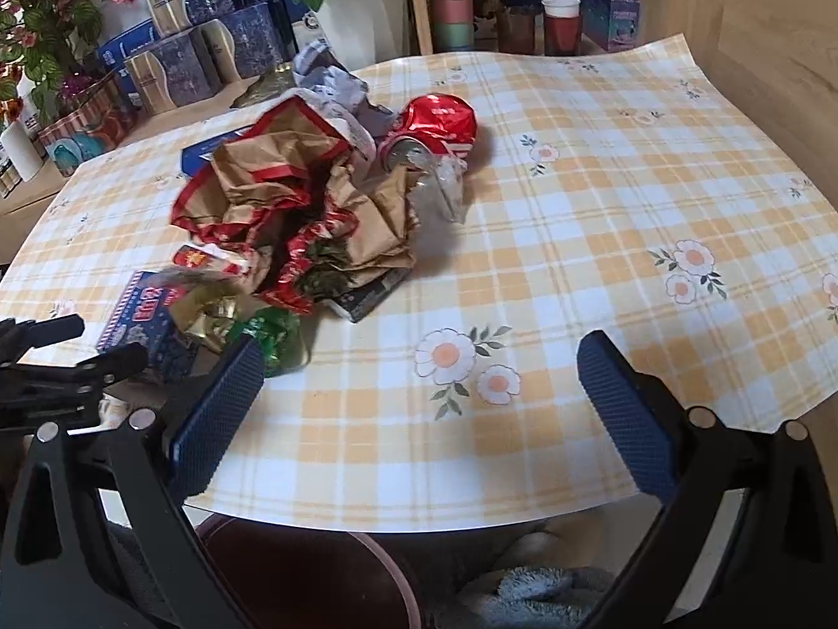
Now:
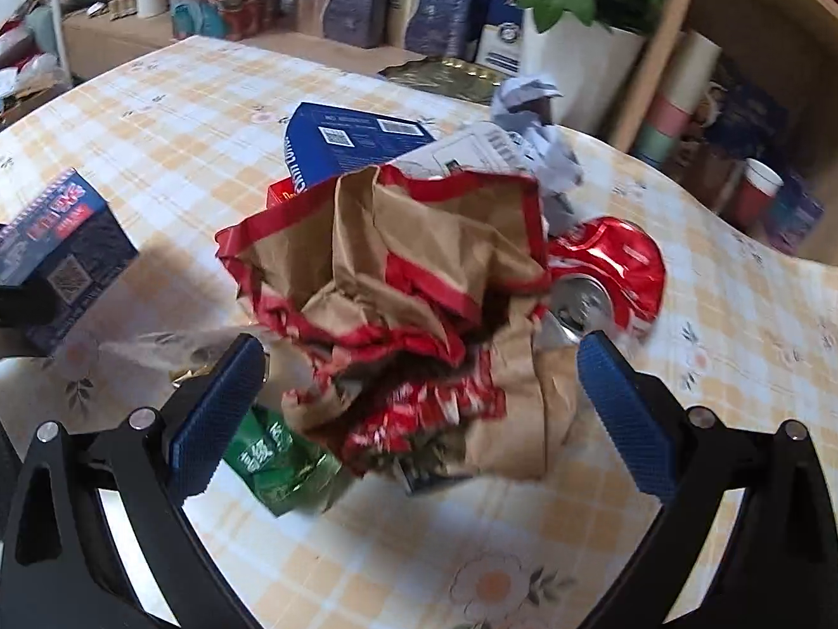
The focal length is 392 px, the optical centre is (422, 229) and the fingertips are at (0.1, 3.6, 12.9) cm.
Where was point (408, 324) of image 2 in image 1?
[274, 199]
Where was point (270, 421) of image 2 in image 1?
[249, 319]
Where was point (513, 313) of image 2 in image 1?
[333, 168]
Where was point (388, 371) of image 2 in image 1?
[283, 234]
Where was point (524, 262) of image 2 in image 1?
[323, 140]
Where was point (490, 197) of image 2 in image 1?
[285, 118]
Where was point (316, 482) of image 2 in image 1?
[291, 339]
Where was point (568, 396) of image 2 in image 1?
[394, 195]
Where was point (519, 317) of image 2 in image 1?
[336, 168]
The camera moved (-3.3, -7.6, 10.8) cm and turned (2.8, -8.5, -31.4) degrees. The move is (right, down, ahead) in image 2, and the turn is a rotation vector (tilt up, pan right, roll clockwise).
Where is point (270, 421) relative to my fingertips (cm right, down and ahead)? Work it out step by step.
In image 1: (249, 319)
Lens distortion: too large to triangulate
Estimated depth ≈ 15.4 cm
Right of the camera ≈ -7.0 cm
Down from the camera ≈ 8.8 cm
From the fingertips = (right, down, depth) - fingertips = (-7.0, 8.8, 15.4) - (0.1, 3.6, 12.9) = (-7.1, 5.2, 2.5) cm
Would the fingertips close on that exact spot? no
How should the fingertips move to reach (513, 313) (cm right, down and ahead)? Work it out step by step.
In image 1: (333, 168)
Lens distortion: small
Without the rotation = (333, 168) rotated by (-2.8, 8.5, 31.4) degrees = (429, 166)
Disparity in y = 166 - 313 = -147 px
Pixels from centre = 166 - 229 = -63 px
Depth = (focal length × move down - pixels from centre × move ahead) / disparity = (392 × (-7.6) - (-63) × 10.8) / (-147) = (-2979.2 - (-680.4)) / (-147) = -2298.8 / (-147) = 15.6 cm
Right of the camera ≈ 3.7 cm
Down from the camera ≈ 3.5 cm
From the fingertips = (right, down, depth) - fingertips = (3.7, 3.5, 15.6) - (0.1, 3.6, 12.9) = (3.6, -0.1, 2.7) cm
Would the fingertips close on that exact spot? no
